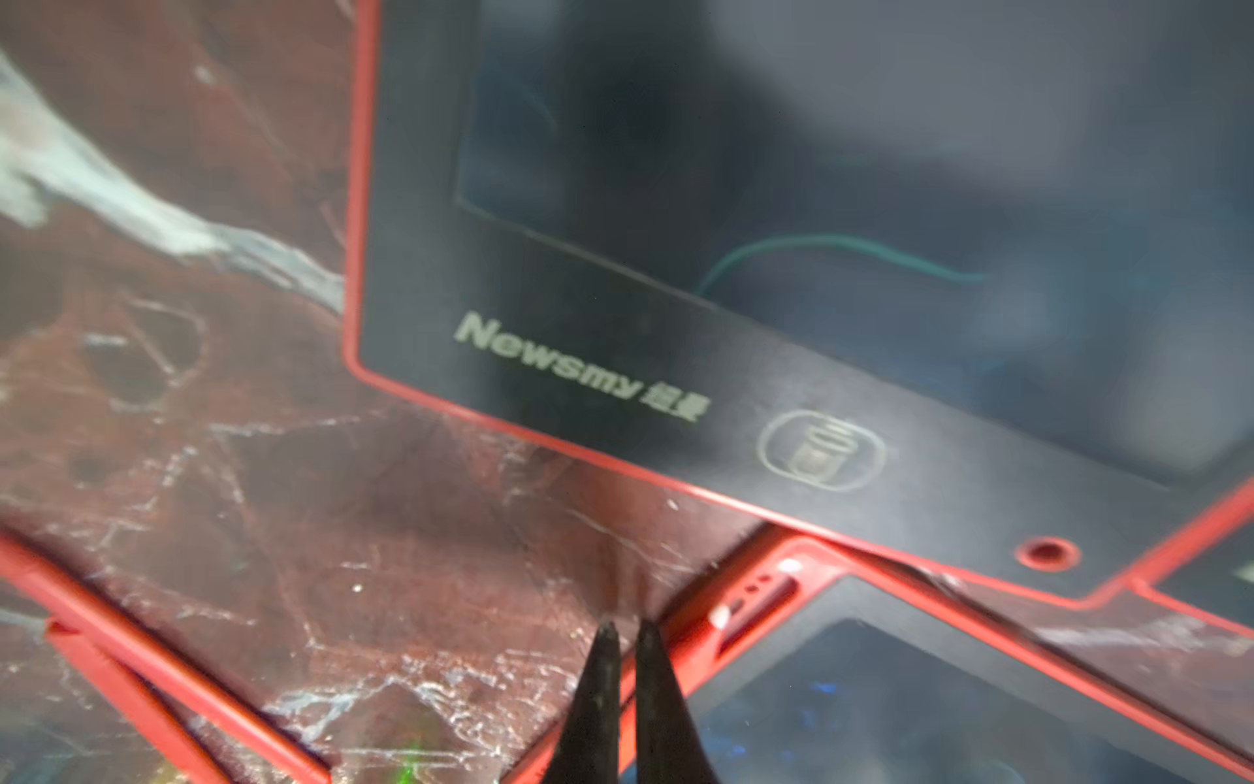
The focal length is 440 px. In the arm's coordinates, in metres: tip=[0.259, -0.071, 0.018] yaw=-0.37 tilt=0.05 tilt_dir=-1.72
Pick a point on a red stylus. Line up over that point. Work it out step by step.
Red stylus: at (106, 635)
Spot straight below the gripper: (626, 619)
Offset right in the image ~ -0.119 m
Offset up in the image ~ -0.003 m
Image right, in the arm's axes = (cos(yaw), sin(yaw)) = (cos(-0.37), sin(-0.37)) = (0.932, -0.362)
Image up, in the arm's axes = (-sin(yaw), cos(yaw)) = (0.362, 0.932)
Move = offset right * image right + offset up * image up = -0.119 * (0.932, -0.362) + (-0.003) * (0.362, 0.932) = (-0.112, 0.040) m
New position = tip + move = (0.259, -0.071) + (-0.112, 0.040) = (0.147, -0.031) m
Length of the move = sqrt((-0.112)**2 + 0.040**2) = 0.119 m
Lined up before moving (within 0.02 m)? 0.119 >= 0.02, so no
